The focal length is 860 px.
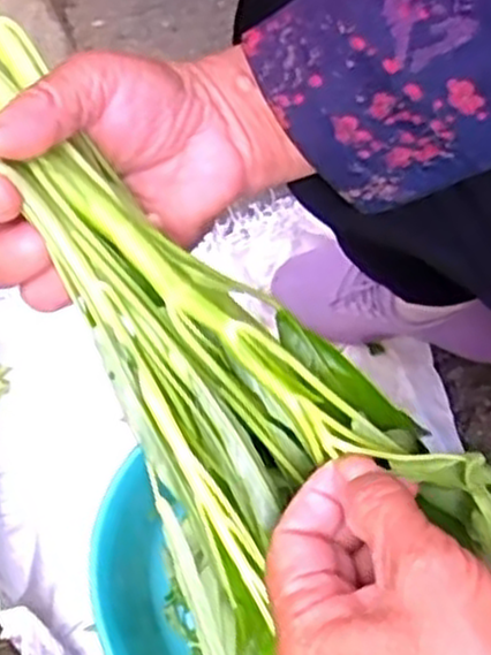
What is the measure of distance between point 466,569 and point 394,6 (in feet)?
0.685

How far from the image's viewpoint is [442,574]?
0.817ft

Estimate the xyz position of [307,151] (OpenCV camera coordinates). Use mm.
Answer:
(26, -73, 354)

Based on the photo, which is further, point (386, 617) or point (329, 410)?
point (329, 410)

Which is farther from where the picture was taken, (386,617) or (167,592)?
(167,592)

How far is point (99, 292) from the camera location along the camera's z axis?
292mm

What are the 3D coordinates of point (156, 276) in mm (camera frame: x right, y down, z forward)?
(-30, -17, 296)

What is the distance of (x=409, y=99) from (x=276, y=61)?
5.6 cm

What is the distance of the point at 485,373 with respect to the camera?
0.801 meters

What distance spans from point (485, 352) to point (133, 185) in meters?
0.499

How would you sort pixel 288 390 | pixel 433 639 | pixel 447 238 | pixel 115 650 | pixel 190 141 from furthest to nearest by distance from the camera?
pixel 115 650 > pixel 447 238 > pixel 190 141 > pixel 288 390 > pixel 433 639

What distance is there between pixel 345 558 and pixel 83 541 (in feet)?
1.782

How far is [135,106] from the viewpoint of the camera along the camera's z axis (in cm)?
31.6

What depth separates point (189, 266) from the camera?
0.302 meters

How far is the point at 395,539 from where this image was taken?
261 millimetres

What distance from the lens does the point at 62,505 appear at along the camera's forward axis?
814 millimetres

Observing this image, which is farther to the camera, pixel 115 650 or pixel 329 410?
pixel 115 650

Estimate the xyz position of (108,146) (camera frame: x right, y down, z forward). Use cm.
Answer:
(-5.1, -6.8, 32.6)

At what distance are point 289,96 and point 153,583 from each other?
53.8 centimetres

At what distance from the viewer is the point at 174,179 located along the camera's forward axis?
1.123ft

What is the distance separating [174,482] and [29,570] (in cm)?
52.2

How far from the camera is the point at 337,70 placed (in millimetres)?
335

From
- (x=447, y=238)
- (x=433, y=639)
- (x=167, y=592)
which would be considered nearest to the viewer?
(x=433, y=639)
